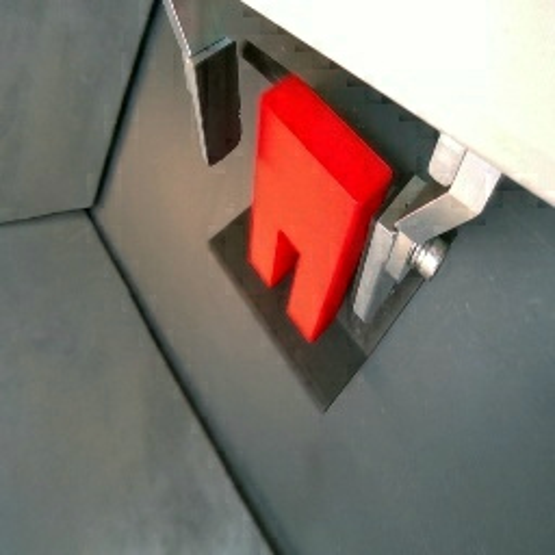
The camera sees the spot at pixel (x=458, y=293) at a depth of 193 millimetres.
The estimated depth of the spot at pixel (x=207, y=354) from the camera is 306 millimetres.
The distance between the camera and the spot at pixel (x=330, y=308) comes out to 202 millimetres.
